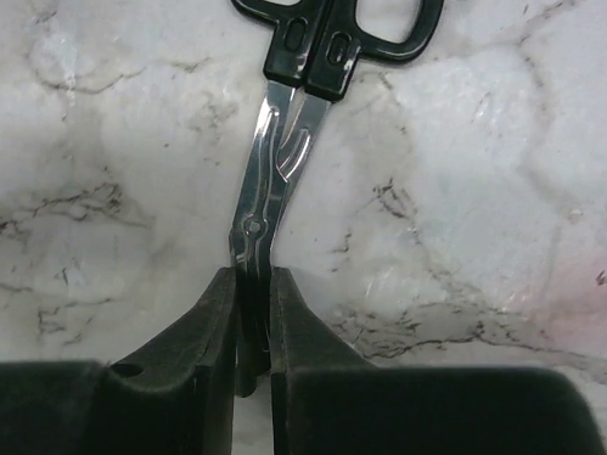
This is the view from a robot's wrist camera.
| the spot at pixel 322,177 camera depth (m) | 0.148 |
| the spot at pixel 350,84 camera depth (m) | 0.144 |
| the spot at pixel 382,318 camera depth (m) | 0.154 |
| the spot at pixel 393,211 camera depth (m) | 0.149 |
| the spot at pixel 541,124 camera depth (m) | 0.145 |
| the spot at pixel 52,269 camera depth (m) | 0.154 |
